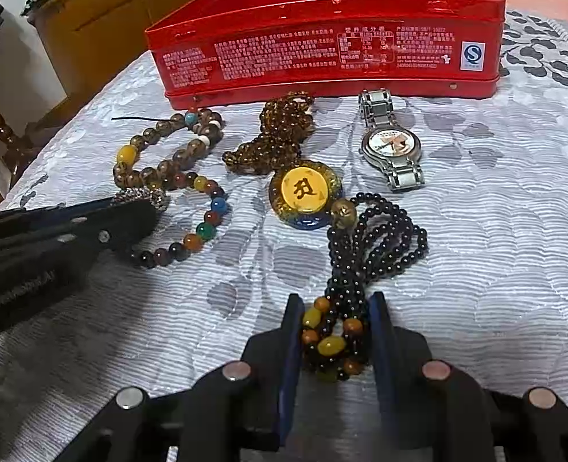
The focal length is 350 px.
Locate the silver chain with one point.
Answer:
(143, 195)

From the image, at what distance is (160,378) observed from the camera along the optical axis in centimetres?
12.3

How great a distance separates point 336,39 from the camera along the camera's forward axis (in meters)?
0.19

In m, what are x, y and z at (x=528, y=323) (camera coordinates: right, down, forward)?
(0.086, 0.035, 0.101)

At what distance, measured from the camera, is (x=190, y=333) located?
0.13 m

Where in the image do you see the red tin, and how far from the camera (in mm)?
(330, 33), 186 mm

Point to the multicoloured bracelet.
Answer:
(198, 223)

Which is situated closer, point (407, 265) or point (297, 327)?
point (297, 327)

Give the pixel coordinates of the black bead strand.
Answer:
(376, 240)

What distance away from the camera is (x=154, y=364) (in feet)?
0.42

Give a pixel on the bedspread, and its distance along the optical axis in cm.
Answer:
(565,246), 11.5 cm

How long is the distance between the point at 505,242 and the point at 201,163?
168 millimetres

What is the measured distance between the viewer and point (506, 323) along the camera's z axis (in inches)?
4.11

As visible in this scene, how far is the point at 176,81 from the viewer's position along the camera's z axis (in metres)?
0.24

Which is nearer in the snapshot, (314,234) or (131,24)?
(314,234)

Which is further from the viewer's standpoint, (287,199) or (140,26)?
(140,26)

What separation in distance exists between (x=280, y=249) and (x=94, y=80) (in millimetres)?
1592

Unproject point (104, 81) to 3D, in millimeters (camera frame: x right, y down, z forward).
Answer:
(-841, -658, 1358)

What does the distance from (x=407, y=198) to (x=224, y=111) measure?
0.15m

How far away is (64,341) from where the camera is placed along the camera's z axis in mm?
143

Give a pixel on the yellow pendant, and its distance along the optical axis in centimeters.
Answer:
(304, 191), 16.0 centimeters

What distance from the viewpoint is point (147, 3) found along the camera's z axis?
133.3cm
